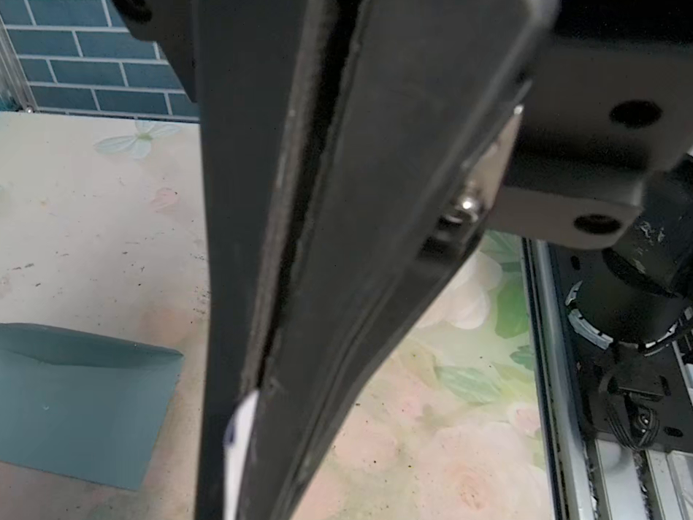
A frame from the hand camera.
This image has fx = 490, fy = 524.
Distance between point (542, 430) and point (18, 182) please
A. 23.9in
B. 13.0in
A.

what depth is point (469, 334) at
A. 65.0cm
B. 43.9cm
B.

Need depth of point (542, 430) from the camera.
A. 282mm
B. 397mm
B.

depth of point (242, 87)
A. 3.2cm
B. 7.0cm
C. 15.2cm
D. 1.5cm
B.

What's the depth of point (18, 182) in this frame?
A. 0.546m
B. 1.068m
A.

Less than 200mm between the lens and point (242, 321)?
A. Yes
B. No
A.

